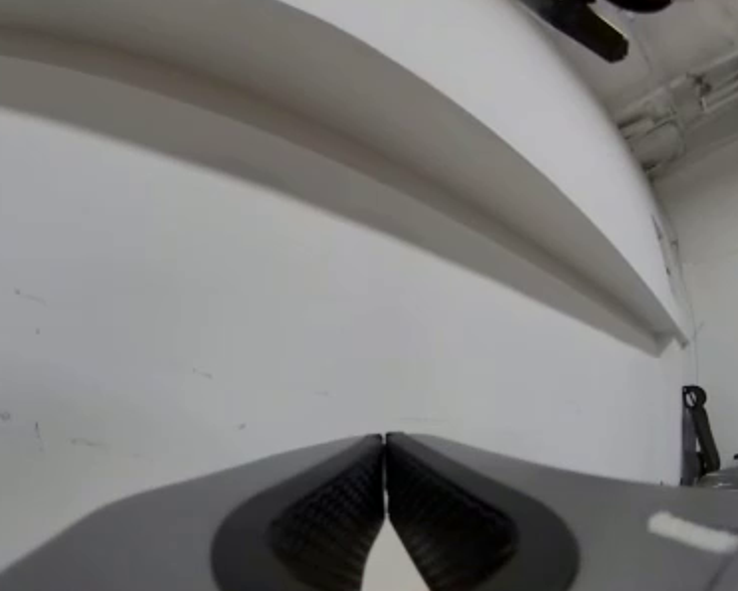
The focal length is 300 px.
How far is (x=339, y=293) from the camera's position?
0.411 metres

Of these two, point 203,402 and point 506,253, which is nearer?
point 203,402

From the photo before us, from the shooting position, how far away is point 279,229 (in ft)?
1.266

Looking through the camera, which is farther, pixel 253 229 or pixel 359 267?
pixel 359 267

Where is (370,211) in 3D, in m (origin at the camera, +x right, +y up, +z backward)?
(0.003, 0.136, -0.475)

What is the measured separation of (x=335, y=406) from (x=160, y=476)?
21.6 cm

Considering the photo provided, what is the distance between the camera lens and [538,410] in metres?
0.595

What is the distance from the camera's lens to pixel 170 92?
33.6 cm

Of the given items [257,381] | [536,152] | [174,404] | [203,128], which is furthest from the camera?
[536,152]

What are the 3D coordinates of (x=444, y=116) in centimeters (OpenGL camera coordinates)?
(11.4, 27.2, -40.6)

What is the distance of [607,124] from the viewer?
1.381 meters

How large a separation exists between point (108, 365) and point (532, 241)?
34.19 inches

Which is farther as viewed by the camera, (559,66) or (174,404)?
(559,66)

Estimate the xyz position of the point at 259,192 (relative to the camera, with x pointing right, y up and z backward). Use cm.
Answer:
(-14.9, 14.1, -38.2)

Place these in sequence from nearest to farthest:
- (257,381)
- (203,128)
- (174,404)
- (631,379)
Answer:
(174,404)
(257,381)
(203,128)
(631,379)

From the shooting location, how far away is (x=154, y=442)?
0.830 feet

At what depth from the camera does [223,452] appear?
0.287 m

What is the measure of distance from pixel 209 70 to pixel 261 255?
30.3 centimetres

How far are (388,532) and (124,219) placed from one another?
0.523 m

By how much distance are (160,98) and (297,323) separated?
14.89 inches

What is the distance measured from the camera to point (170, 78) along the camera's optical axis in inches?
13.27

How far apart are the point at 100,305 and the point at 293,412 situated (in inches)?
9.73

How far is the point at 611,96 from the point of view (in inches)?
60.52
